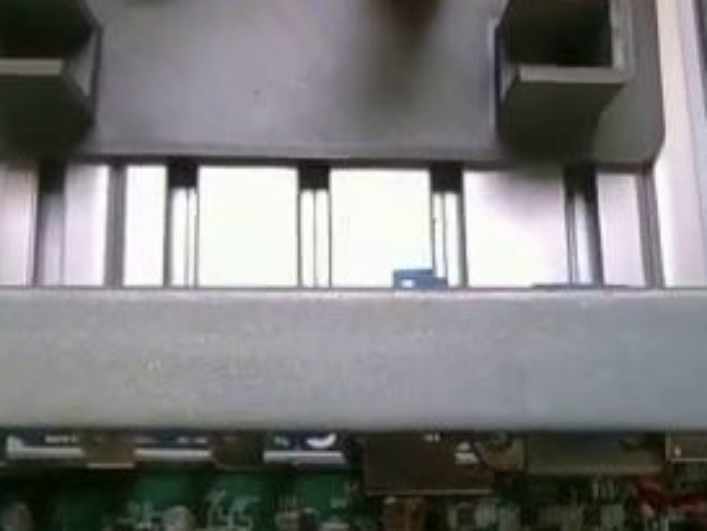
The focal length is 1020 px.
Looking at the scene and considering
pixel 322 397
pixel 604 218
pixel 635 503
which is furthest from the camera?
pixel 604 218

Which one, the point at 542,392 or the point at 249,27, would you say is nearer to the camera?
the point at 542,392

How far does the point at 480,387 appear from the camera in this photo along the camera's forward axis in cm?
11.9

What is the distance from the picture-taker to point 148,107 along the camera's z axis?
11.92 inches

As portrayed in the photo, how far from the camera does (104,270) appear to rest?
0.297m

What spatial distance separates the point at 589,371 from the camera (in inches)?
4.70

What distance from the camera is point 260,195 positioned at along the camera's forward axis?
302 mm

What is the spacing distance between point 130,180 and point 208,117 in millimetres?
30

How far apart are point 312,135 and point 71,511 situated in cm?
12.5

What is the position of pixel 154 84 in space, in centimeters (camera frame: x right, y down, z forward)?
(-6.1, -5.5, 30.4)

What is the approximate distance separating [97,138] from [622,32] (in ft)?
0.502

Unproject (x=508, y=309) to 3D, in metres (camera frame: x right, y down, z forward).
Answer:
(0.018, 0.005, 0.120)

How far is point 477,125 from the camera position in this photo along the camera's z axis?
30.5 centimetres

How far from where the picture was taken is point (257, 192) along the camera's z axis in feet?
0.993

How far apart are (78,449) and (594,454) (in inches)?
3.15

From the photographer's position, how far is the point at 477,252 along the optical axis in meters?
0.300

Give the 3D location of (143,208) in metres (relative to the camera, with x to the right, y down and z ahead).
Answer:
(-0.063, -0.017, 0.301)

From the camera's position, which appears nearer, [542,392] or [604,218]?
[542,392]

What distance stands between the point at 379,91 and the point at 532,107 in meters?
0.048

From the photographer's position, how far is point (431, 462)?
0.158 metres

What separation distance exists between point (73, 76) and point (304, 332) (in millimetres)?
201

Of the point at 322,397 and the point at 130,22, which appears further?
the point at 130,22

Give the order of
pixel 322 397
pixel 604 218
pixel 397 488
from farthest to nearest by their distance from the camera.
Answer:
1. pixel 604 218
2. pixel 397 488
3. pixel 322 397
